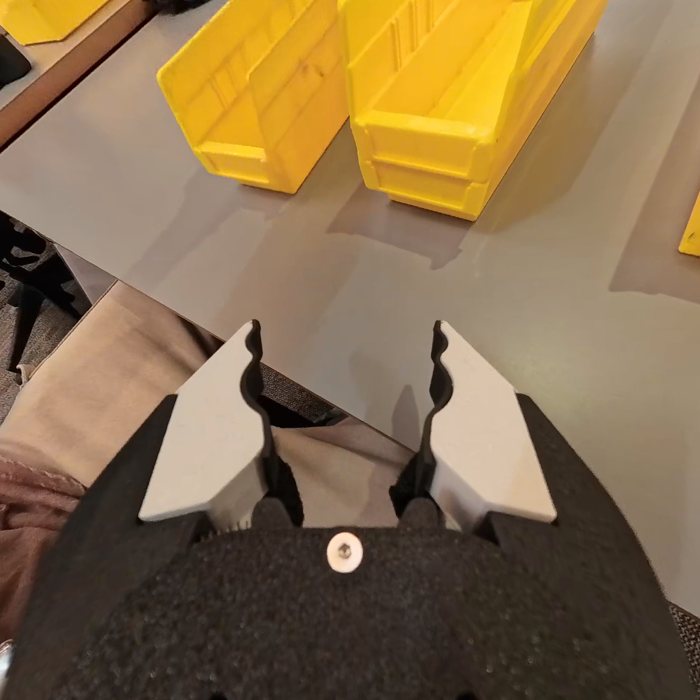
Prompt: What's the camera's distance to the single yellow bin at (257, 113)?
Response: About 22.5 centimetres

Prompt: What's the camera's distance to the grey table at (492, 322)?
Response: About 20.1 centimetres

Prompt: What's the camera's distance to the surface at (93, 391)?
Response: About 31.6 centimetres

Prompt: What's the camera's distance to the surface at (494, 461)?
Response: About 6.9 centimetres

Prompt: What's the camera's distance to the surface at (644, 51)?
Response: About 26.3 centimetres

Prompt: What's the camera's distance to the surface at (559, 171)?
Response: About 23.5 centimetres

